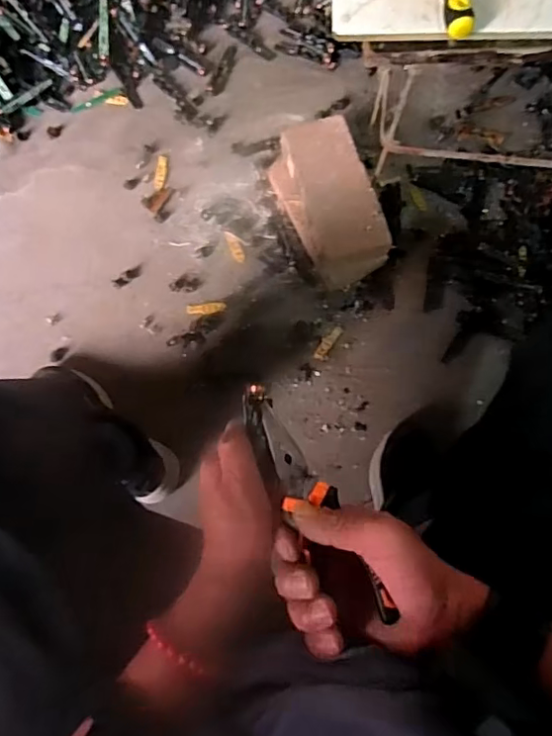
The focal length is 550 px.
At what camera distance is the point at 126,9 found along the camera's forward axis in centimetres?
84.7

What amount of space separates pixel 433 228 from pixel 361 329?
0.196 metres

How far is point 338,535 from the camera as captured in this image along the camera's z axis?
0.350 meters

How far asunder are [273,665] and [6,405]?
31.4cm

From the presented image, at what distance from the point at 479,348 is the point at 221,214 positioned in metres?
0.440

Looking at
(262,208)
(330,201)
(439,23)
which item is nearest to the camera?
(439,23)

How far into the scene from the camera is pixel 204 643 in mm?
340

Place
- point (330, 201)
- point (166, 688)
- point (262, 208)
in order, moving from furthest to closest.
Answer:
1. point (262, 208)
2. point (330, 201)
3. point (166, 688)

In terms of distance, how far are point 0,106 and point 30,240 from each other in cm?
22.6

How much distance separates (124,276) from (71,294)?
84 millimetres

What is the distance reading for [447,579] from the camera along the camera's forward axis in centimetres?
35.2

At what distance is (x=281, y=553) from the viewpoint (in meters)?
0.355

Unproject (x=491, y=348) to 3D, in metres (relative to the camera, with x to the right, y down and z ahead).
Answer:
(0.309, -0.030, 0.802)

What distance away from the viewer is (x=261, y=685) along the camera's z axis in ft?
1.108

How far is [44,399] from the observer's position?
53.8 cm

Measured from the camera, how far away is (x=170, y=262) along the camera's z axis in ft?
2.788

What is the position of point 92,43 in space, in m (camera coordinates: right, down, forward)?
(-0.296, -0.524, 0.853)

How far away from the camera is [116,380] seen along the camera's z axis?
0.818 meters

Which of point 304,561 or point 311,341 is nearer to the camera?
point 304,561

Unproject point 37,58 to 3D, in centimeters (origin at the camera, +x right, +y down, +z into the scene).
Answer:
(-38.4, -49.7, 85.0)

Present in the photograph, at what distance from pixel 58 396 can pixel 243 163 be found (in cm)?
49.2

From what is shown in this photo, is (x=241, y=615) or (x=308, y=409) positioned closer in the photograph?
(x=241, y=615)

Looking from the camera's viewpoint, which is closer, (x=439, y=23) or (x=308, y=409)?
(x=439, y=23)
